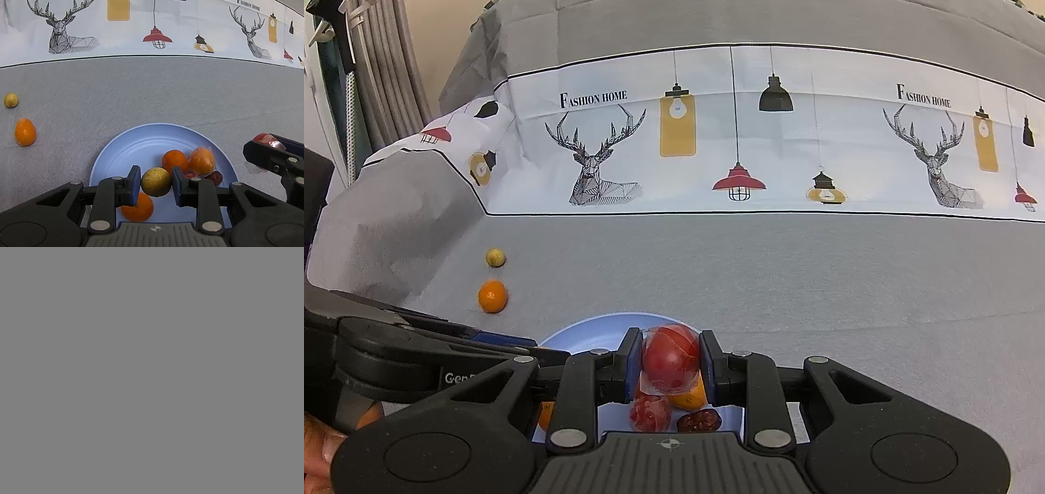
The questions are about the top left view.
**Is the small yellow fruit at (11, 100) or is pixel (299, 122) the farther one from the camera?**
pixel (299, 122)

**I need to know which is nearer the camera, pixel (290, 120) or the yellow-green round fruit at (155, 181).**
the yellow-green round fruit at (155, 181)

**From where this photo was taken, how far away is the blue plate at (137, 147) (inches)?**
approx. 10.5 inches

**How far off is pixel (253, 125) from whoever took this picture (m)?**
approx. 0.352 metres

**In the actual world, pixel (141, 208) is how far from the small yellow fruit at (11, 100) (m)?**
approx. 0.271 metres

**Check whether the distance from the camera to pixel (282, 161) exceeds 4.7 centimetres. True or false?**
true

